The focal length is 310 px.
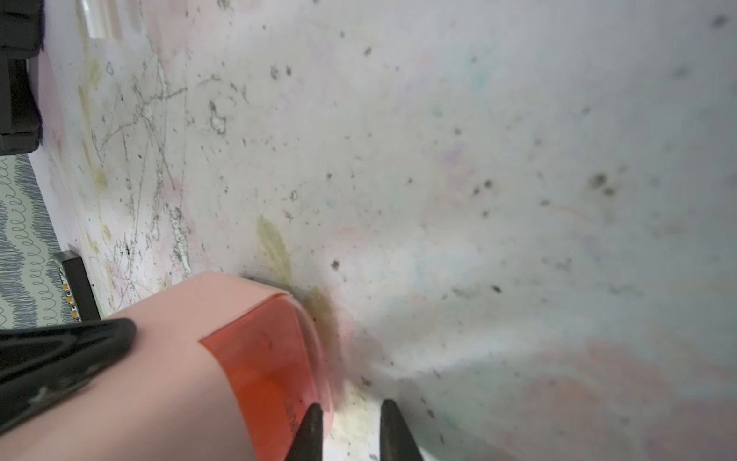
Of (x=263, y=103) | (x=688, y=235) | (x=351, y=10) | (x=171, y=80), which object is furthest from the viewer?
(x=171, y=80)

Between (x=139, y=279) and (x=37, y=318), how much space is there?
420mm

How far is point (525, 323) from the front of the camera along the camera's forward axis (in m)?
0.068

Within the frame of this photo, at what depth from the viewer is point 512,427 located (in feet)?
0.246

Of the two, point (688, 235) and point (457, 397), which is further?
point (457, 397)

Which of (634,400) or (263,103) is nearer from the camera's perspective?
(634,400)

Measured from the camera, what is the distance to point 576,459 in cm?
6.8

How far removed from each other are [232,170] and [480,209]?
0.094 meters

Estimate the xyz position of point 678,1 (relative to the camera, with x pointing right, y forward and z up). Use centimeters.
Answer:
(4.2, 4.7, 2.9)

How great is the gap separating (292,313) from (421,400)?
0.045 meters

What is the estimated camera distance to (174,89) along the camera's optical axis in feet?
0.433

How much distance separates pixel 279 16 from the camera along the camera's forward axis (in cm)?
8.9

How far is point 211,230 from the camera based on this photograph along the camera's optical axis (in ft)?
0.463

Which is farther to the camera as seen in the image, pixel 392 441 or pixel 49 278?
pixel 49 278

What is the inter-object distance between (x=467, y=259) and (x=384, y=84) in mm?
42

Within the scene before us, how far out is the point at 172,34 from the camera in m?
0.123

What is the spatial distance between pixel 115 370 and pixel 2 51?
0.993 ft

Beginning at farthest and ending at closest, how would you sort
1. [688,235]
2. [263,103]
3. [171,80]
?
[171,80], [263,103], [688,235]

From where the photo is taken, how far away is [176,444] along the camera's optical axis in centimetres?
6.4

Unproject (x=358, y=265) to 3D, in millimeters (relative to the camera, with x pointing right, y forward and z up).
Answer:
(-3, 92, -10)

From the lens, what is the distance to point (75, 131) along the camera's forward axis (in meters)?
0.244

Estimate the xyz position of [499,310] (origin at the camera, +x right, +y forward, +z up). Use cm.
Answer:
(2.8, 7.1, -1.6)

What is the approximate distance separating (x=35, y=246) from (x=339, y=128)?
63.4 cm
